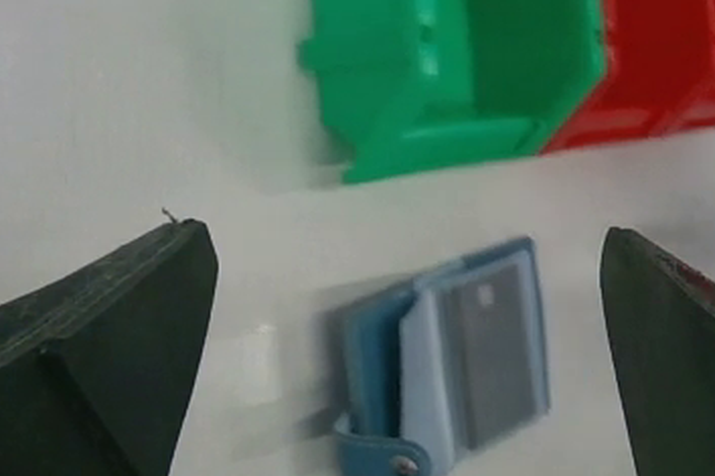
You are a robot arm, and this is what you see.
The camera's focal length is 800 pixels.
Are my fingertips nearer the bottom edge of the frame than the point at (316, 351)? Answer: no
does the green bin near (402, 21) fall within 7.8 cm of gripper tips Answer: no
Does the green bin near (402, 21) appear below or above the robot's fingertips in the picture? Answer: above
